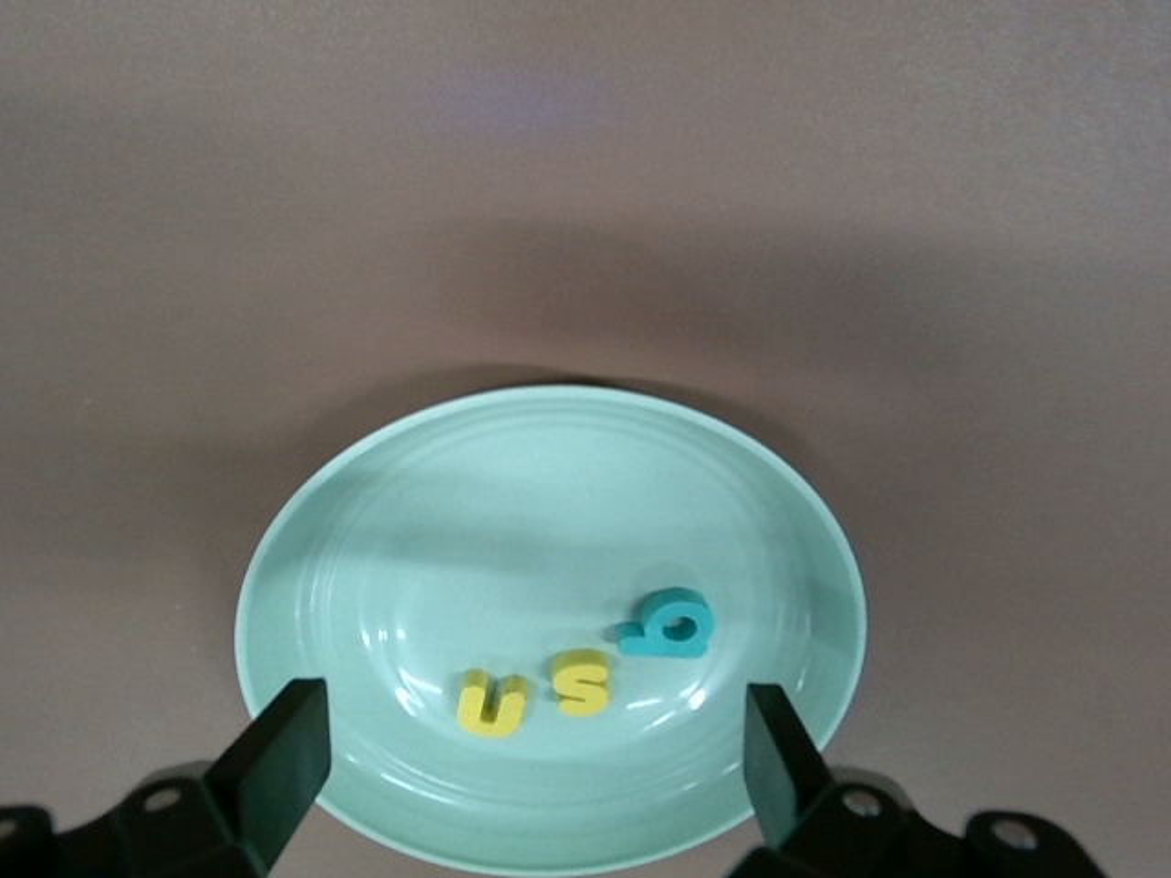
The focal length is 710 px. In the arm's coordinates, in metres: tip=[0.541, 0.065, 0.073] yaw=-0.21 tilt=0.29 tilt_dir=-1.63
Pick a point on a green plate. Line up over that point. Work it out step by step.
Green plate: pixel (502, 525)
Where the gripper would land: (544, 540)
Error right in the picture ≈ -0.012 m
Error up in the picture ≈ 0.006 m
Picture right, in the arm's axes = (cos(yaw), sin(yaw)) = (cos(-0.21), sin(-0.21)) = (0.978, -0.208)
Picture up, in the arm's axes = (-sin(yaw), cos(yaw)) = (0.208, 0.978)
Move = error right × picture right + error up × picture up = -0.012 × (0.978, -0.208) + 0.006 × (0.208, 0.978) = (-0.010, 0.008) m
New position = tip + move = (0.541, 0.065) + (-0.010, 0.008) = (0.531, 0.073) m
Length of the move = √((-0.010)² + 0.008²) = 0.013 m
Lined up before moving (within 0.02 m)? 0.013 < 0.02, so yes
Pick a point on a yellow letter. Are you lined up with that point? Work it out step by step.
Yellow letter: pixel (579, 668)
Where the gripper would land: (544, 540)
Error right in the picture ≈ 0.010 m
Error up in the picture ≈ -0.048 m
Picture right, in the arm's axes = (cos(yaw), sin(yaw)) = (cos(-0.21), sin(-0.21)) = (0.978, -0.208)
Picture up, in the arm's axes = (-sin(yaw), cos(yaw)) = (0.208, 0.978)
Move = error right × picture right + error up × picture up = 0.010 × (0.978, -0.208) + (-0.048) × (0.208, 0.978) = (0.000, -0.049) m
New position = tip + move = (0.541, 0.065) + (0.000, -0.049) = (0.541, 0.016) m
Length of the move = √(0.000² + (-0.049)²) = 0.049 m
Lined up (within 0.02 m)? 0.049 ≥ 0.02, so no
